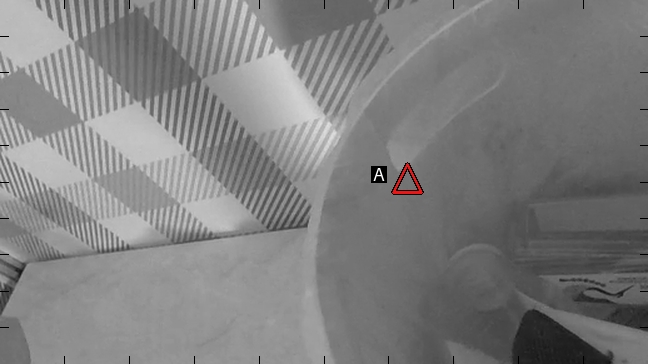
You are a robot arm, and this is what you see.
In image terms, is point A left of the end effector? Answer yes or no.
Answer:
no
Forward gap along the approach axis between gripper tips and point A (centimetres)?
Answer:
Around 17.5 centimetres to go.
